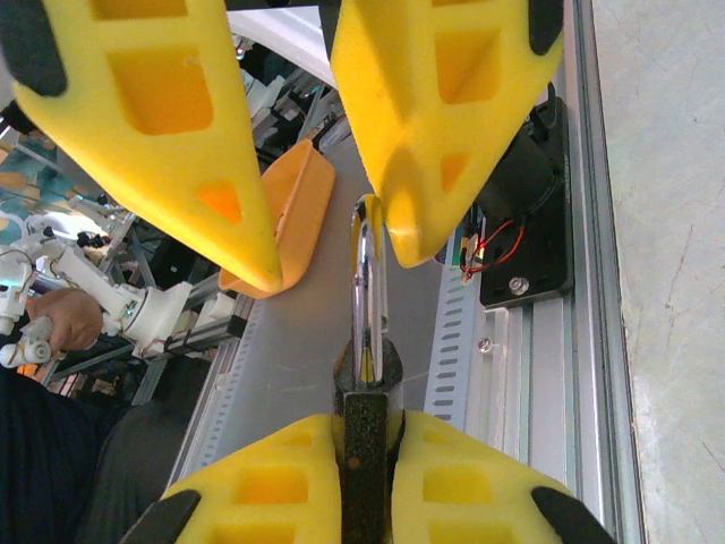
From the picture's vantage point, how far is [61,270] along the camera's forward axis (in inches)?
32.39

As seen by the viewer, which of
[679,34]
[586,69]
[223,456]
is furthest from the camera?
[223,456]

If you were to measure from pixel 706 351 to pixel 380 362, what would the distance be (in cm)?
23.2

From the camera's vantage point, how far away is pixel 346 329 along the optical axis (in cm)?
47.4

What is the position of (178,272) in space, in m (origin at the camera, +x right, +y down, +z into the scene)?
(-1.317, -0.008, 3.272)

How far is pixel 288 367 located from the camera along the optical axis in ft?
1.72

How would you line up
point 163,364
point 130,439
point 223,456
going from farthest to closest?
1. point 163,364
2. point 130,439
3. point 223,456

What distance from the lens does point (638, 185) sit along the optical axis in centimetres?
29.9

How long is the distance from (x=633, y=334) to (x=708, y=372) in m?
0.04

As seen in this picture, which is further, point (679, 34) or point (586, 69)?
point (586, 69)

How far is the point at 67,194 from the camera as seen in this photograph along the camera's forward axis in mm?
3499

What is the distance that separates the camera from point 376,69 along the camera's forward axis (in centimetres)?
7.9

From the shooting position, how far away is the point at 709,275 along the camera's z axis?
24.1 centimetres

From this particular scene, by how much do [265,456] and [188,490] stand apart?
1.3 centimetres

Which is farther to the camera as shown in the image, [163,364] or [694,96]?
[163,364]

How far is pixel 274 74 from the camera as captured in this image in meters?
1.24

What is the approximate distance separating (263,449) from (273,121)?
125.2cm

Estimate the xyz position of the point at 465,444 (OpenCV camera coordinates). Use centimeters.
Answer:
(1.8, 2.9, 7.4)

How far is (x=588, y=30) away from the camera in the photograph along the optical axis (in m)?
0.42

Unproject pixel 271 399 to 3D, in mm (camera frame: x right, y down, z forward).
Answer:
(-100, 146, 517)

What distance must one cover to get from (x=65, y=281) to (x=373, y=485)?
3.091 ft

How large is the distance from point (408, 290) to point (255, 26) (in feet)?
0.83

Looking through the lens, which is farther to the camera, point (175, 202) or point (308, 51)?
point (308, 51)
